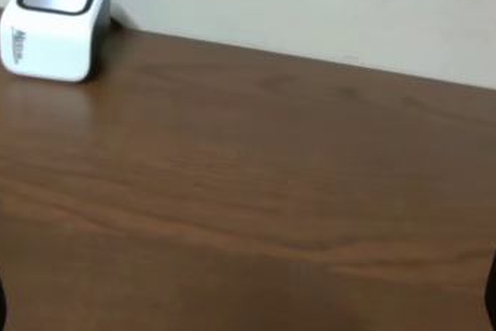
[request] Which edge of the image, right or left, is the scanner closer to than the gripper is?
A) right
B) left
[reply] B)
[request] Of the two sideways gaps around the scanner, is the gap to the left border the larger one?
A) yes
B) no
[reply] B)
